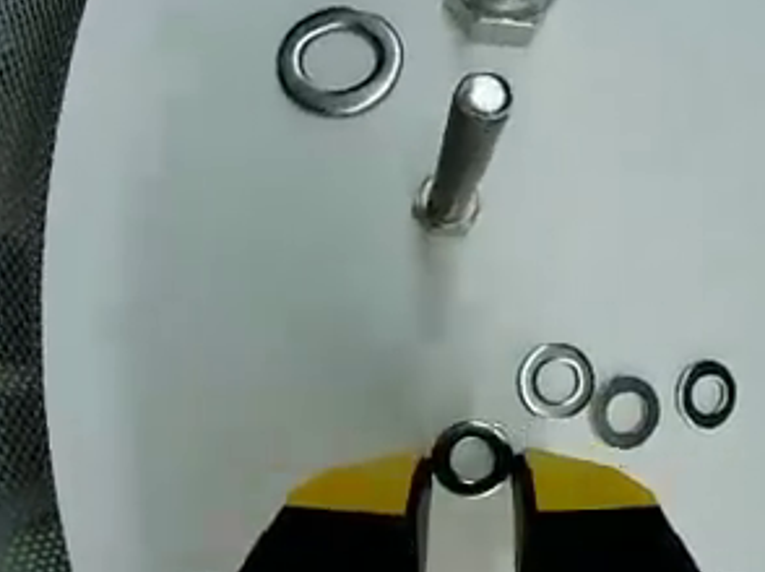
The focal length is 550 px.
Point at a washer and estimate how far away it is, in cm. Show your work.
Location: (339, 102)
Endpoints: (279, 61), (402, 61)
Span in pixels = 402 - 279 = 123 px
True span ≈ 3.5 cm
Distance from the camera = focal length × true span / span in pixels = 550 × 3.5 / 123 = 15.7 cm
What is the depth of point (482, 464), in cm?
12.3
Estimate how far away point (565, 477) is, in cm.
9.2
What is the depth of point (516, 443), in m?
0.13
